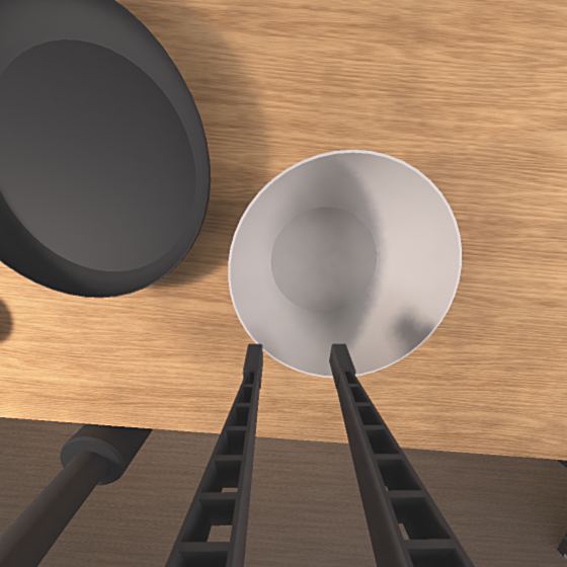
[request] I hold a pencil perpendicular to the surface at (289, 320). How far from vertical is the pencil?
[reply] about 69°
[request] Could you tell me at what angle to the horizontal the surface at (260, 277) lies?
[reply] about 68°
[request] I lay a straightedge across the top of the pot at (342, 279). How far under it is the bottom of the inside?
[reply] about 8.2 cm
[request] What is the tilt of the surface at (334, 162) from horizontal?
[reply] about 83°
